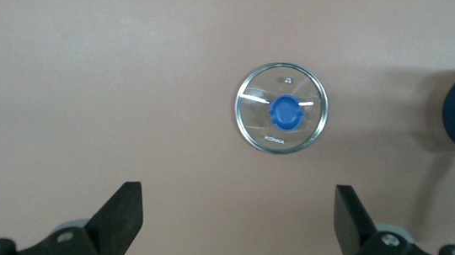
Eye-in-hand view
The left/right gap between the gripper fingers and the lid located at [281, 108] measures 48 mm to the right.
In the gripper's forward direction, the gap from the tips to the lid located at [281, 108] measures 400 mm.
